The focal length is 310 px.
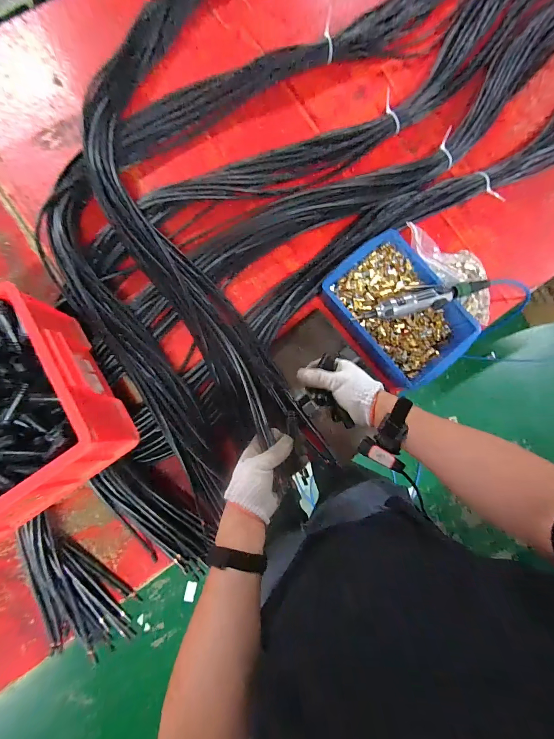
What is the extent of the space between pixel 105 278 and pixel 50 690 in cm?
186.7

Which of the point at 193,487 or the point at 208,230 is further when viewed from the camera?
the point at 208,230

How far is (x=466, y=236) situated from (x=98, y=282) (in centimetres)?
86.1

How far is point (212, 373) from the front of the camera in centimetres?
66.2

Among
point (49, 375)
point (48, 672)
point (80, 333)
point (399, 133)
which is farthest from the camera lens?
point (48, 672)

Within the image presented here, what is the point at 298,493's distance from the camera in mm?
643

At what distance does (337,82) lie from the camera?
0.775 metres

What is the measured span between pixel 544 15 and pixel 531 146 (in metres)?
0.344

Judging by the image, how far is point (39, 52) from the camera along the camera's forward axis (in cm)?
74.5

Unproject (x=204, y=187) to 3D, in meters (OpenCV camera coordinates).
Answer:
(-0.165, -0.418, 0.722)

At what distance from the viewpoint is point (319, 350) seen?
0.713 m

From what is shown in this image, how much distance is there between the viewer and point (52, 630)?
23.63 inches

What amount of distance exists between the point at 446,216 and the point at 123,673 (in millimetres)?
2138

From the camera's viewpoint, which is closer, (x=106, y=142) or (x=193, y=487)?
(x=193, y=487)

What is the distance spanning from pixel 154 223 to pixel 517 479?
0.793m

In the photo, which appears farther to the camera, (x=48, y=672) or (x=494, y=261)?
(x=48, y=672)

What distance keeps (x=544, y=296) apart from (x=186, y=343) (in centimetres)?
169.8

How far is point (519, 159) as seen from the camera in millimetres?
743

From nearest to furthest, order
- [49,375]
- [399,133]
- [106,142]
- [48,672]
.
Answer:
[49,375] < [106,142] < [399,133] < [48,672]

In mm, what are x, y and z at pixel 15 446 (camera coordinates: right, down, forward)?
(-426, 125, 512)

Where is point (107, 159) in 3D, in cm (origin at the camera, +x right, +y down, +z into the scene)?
(-35.9, -44.5, 66.7)

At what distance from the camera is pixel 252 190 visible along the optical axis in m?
0.738

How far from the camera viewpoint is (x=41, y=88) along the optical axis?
74.3 cm
